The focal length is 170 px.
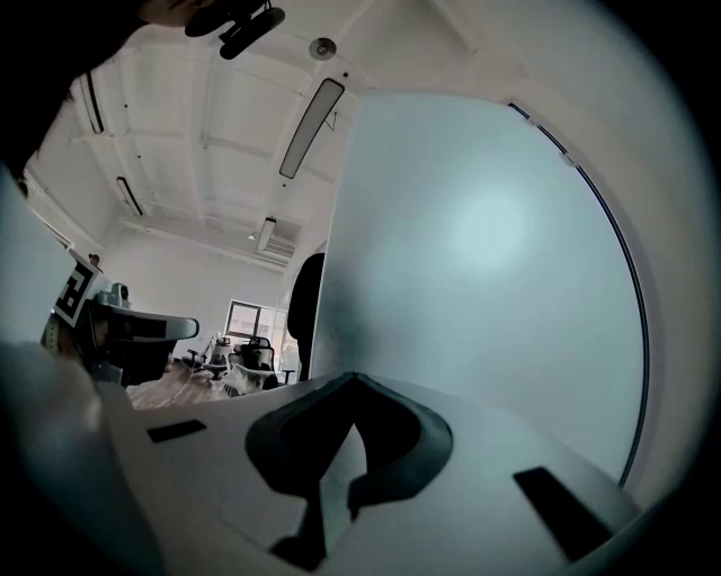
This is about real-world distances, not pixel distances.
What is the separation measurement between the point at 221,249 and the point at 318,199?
2853 mm

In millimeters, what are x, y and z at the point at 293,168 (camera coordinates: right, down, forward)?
(-730, -1323, 1601)

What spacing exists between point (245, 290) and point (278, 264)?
3.801 feet

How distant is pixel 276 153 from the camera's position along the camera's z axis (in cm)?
208.2

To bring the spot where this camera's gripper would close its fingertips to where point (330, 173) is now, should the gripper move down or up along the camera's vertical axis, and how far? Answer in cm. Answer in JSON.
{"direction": "up", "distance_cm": 197.6}

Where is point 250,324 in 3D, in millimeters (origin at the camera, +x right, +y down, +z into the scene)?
(-2996, 1042, 4192)

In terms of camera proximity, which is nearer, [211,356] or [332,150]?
[332,150]

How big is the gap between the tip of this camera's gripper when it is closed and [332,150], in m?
2.956

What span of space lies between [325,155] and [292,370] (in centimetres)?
323.9

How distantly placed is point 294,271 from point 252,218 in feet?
5.787

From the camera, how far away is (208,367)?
2.511m

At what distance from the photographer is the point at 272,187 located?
2735 mm

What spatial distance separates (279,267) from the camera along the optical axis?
438.6cm

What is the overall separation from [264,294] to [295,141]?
3998mm

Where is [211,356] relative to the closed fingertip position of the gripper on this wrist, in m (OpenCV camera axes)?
(-3.201, 1.451, 2.750)

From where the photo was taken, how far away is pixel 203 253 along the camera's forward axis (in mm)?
3485

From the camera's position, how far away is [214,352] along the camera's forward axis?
115.87 inches

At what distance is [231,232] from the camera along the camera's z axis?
377.3cm

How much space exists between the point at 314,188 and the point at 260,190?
108.3cm

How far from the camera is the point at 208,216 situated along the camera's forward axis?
3159 millimetres

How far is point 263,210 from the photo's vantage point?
3.302m

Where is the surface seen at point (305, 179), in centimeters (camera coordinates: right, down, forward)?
(-94.4, -190.9, 265.6)
